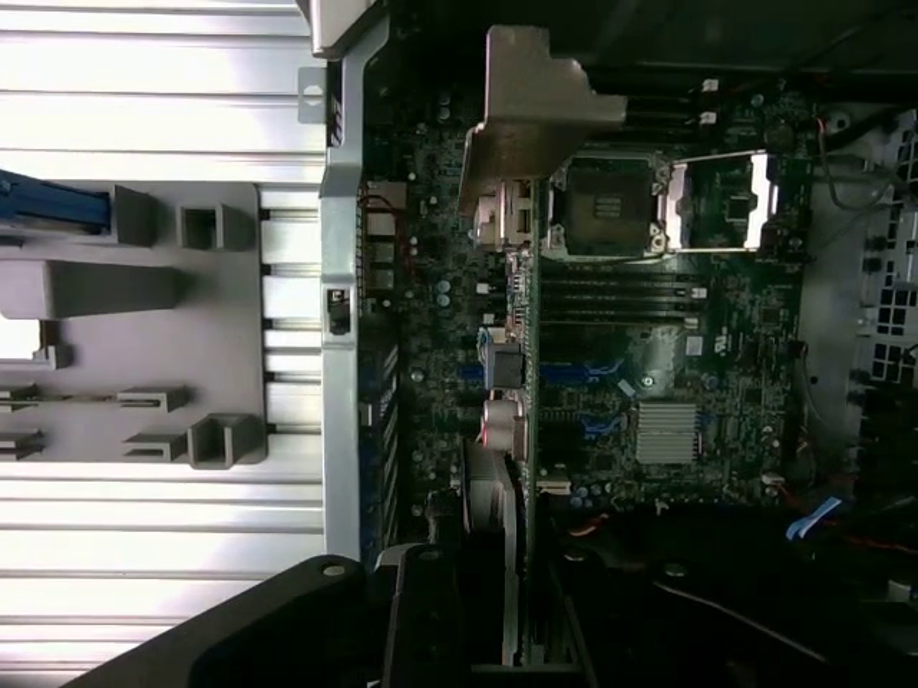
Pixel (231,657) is 342 millimetres above the table.
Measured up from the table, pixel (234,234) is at 23 millimetres.
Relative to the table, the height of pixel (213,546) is 0 millimetres.
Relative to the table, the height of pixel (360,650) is 322 millimetres.
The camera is 415 millimetres above the table.
